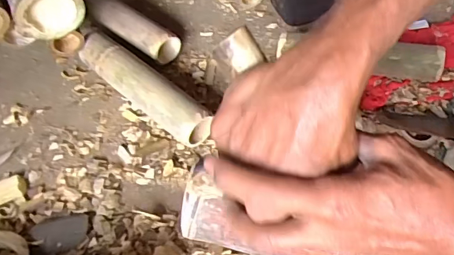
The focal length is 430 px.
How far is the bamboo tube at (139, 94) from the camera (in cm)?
61.0
